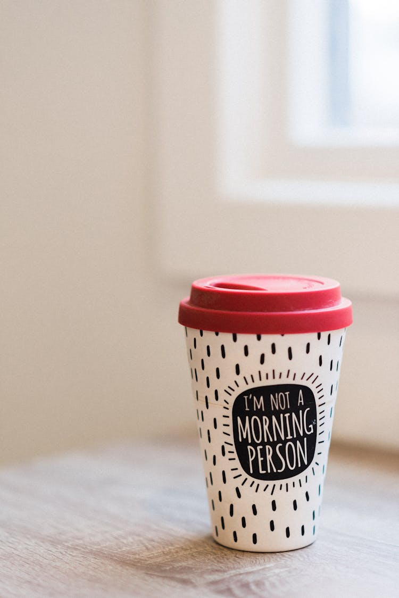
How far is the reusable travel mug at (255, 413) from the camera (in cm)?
75.3
